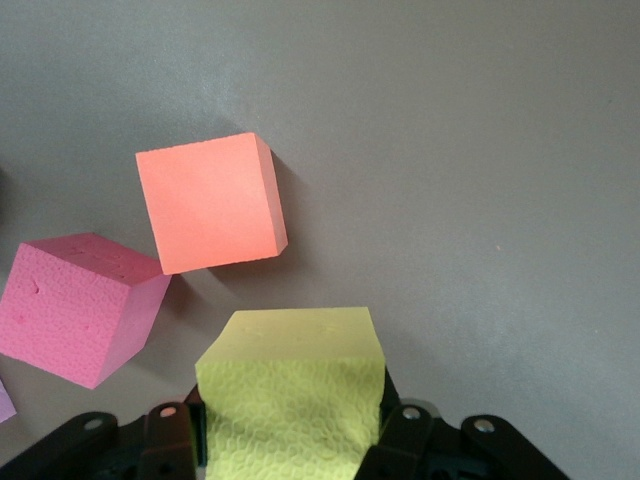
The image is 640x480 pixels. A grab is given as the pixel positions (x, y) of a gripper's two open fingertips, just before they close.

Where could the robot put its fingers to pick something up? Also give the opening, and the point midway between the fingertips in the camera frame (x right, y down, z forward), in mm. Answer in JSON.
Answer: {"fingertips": [[214, 135], [230, 271]], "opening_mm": 77, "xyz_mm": [-57, -22, 220]}

